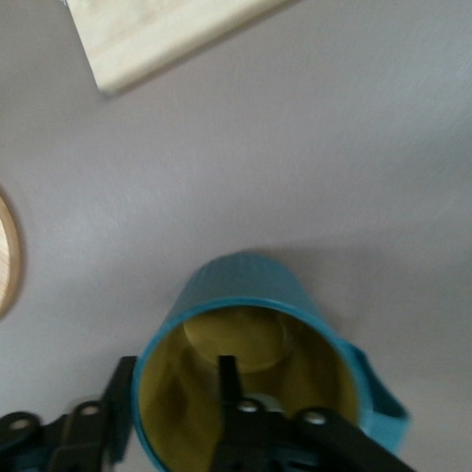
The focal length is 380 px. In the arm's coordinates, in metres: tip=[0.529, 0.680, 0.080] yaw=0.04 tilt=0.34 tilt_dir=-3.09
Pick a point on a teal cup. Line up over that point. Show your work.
Teal cup: at (251, 295)
Spot straight below the gripper: (220, 325)
Error right in the picture ≈ 0.036 m
Error up in the picture ≈ 0.042 m
Picture right, in the arm's axes = (cos(yaw), sin(yaw)) = (cos(0.04), sin(0.04)) = (0.999, 0.040)
Picture up, in the arm's axes = (-sin(yaw), cos(yaw)) = (-0.040, 0.999)
Move = error right × picture right + error up × picture up = 0.036 × (0.999, 0.040) + 0.042 × (-0.040, 0.999) = (0.034, 0.043) m
Goal = tip + move = (0.529, 0.680) + (0.034, 0.043) = (0.563, 0.723) m
Length of the move = √(0.034² + 0.043²) = 0.055 m
Lined up before the move (within 0.02 m)? 0.055 ≥ 0.02, so no
